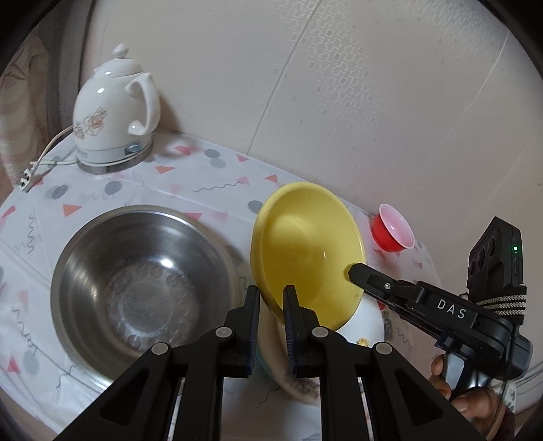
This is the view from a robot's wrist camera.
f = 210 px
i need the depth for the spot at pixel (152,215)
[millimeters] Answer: 185 millimeters
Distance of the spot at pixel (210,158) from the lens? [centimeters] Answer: 35.4 centimeters
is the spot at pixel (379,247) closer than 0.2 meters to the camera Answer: Nope
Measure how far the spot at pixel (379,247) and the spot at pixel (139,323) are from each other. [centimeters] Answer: 43.2 centimeters
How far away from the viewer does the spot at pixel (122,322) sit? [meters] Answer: 0.154 meters
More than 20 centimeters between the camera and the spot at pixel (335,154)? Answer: Yep
